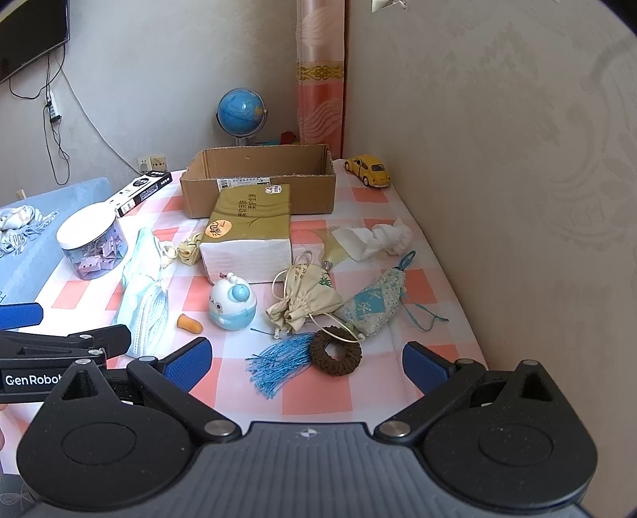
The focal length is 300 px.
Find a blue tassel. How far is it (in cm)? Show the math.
Pixel: (286, 358)
Edge pixels: (252, 382), (309, 350)
Span in the image = sqrt((309 - 252)^2 + (382 - 350)^2) = 65 px
Real span ≈ 5.8 cm
Distance from the camera = focal length * real span / span in the image = 300 * 5.8 / 65 = 26.8 cm
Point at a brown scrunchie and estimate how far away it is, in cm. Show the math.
Pixel: (335, 367)
Edge pixels: (309, 346), (358, 364)
Span in the image = sqrt((358 - 309)^2 + (364 - 346)^2) = 52 px
Real span ≈ 4.4 cm
Distance from the camera = focal length * real span / span in the image = 300 * 4.4 / 52 = 25.4 cm
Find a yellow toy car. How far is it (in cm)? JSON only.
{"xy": [368, 168], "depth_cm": 50.6}
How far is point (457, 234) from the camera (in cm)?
31.9
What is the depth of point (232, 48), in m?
1.01
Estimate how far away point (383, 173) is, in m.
0.51
